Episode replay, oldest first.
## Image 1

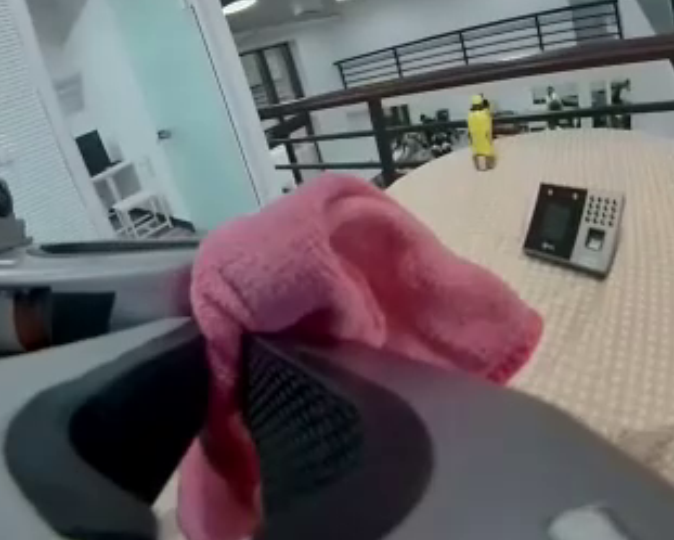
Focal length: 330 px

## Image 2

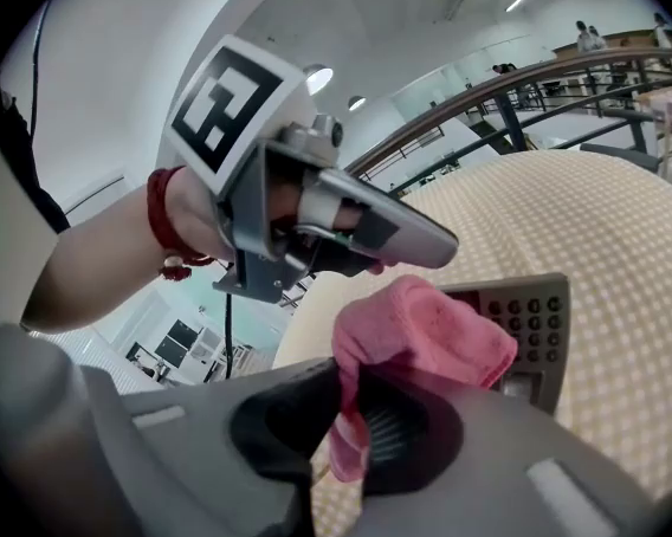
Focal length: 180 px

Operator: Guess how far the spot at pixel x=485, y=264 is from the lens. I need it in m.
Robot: 0.23 metres
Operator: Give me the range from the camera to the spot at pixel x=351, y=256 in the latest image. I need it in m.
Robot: 0.16 metres
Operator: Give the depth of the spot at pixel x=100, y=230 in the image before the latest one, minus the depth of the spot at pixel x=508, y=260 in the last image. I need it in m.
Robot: 1.11 metres
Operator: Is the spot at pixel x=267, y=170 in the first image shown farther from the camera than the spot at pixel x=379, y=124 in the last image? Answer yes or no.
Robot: no
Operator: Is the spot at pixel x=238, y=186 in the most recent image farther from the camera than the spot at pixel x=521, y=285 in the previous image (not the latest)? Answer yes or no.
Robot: no
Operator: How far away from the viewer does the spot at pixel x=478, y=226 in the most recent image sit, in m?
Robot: 0.29 metres
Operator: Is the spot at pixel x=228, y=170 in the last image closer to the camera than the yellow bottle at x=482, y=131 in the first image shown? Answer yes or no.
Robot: yes
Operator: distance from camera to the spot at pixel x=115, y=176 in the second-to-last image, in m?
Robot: 3.10 metres
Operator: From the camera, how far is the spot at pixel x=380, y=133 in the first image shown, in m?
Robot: 1.70 metres
